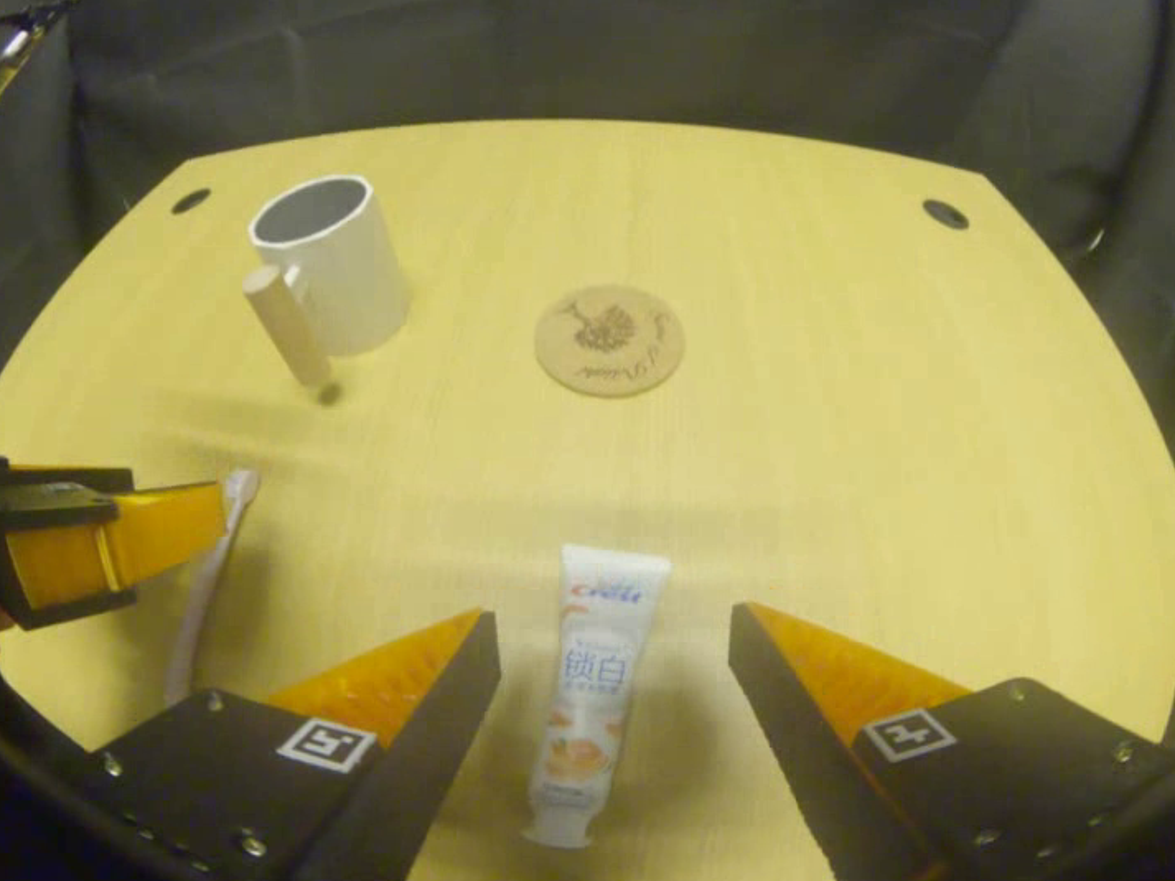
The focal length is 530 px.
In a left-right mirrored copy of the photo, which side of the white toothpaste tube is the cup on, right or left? right
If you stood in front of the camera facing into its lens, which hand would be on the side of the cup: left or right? right
